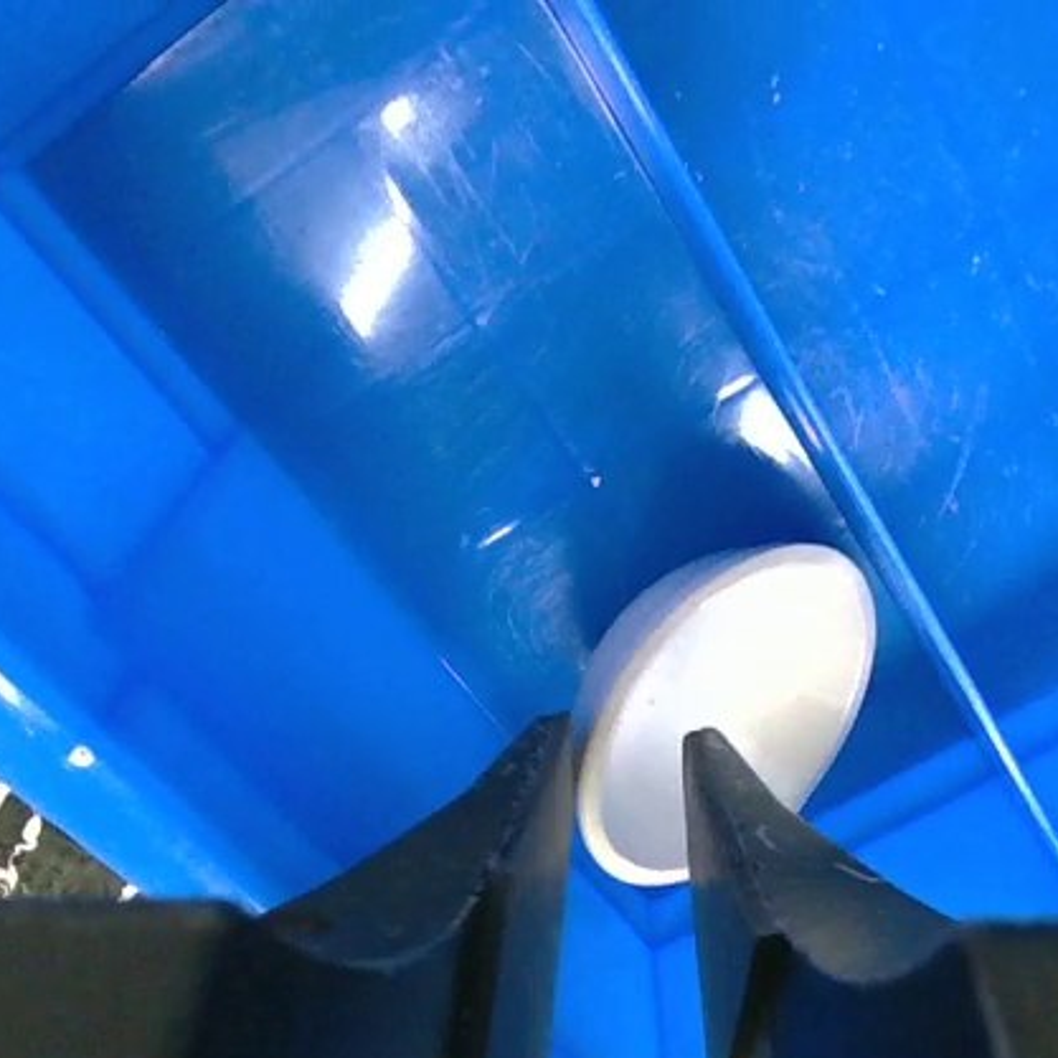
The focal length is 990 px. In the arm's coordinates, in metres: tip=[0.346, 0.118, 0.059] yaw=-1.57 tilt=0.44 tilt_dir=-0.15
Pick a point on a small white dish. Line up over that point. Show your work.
Small white dish: at (749, 645)
Going straight down, the gripper lands at: (622, 722)
Gap right in the picture: about 0.021 m
Gap up in the picture: about 0.011 m
Picture right, in the arm's axes = (cos(yaw), sin(yaw)) = (cos(-1.57), sin(-1.57)) = (0.001, -1.000)
Picture up, in the arm's axes = (-sin(yaw), cos(yaw)) = (1.000, 0.001)
Move = gap right * picture right + gap up * picture up = 0.021 * (0.001, -1.000) + 0.011 * (1.000, 0.001) = (0.011, -0.021) m
New position = tip + move = (0.346, 0.118) + (0.011, -0.021) = (0.357, 0.097) m
Distance to move = sqrt(0.011^2 + (-0.021)^2) = 0.024 m
Lined up already (within 0.02 m)? 0.024 >= 0.02, so no
